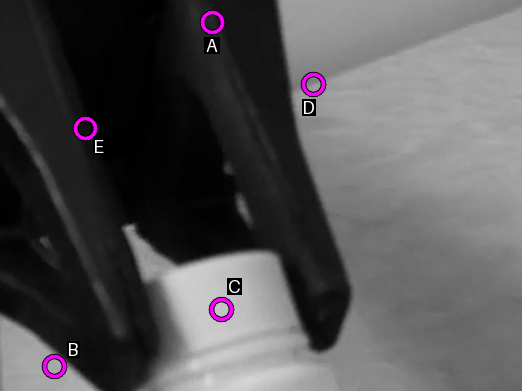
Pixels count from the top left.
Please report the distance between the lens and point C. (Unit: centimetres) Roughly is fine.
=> 11
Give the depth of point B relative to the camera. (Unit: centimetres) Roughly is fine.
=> 50
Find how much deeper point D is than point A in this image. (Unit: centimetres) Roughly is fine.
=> 71
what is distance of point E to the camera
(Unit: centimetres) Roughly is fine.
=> 13
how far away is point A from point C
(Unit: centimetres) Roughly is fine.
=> 6
